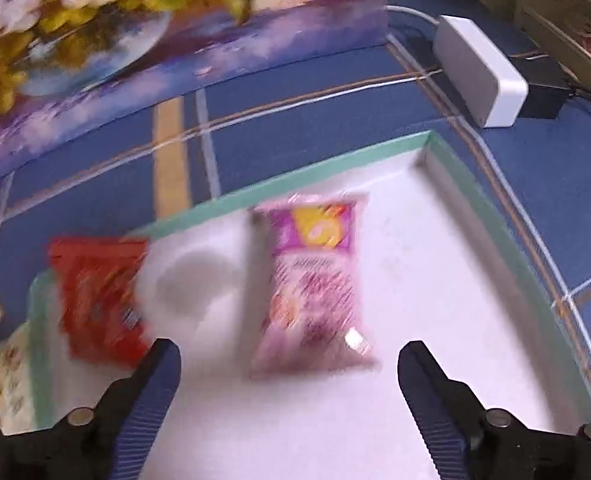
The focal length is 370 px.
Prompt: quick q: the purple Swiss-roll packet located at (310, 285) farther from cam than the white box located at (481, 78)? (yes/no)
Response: no

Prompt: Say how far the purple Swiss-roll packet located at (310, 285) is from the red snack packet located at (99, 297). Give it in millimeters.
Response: Somewhere around 108 millimeters.

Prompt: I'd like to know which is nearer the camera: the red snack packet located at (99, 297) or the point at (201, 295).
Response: That would be the red snack packet located at (99, 297).

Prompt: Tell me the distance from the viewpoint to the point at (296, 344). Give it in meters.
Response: The camera is 0.16 meters from the point at (296, 344).

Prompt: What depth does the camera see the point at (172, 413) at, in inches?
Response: Close to 7 inches.

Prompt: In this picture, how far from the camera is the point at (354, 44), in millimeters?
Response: Depth: 319 millimeters.

